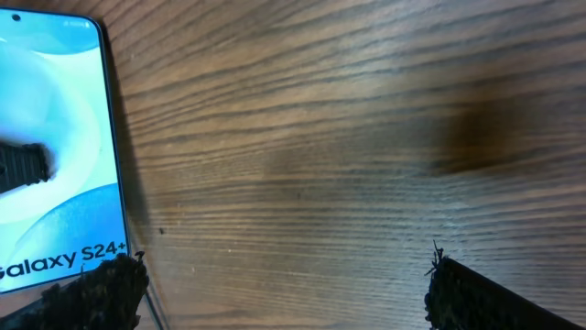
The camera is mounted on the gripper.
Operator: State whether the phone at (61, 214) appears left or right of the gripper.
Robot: The answer is left.
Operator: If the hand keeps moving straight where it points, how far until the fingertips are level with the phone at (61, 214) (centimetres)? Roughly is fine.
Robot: About 8 centimetres, forward only.
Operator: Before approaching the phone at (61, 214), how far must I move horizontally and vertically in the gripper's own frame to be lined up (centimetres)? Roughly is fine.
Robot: Go 14 centimetres left and 3 centimetres down.
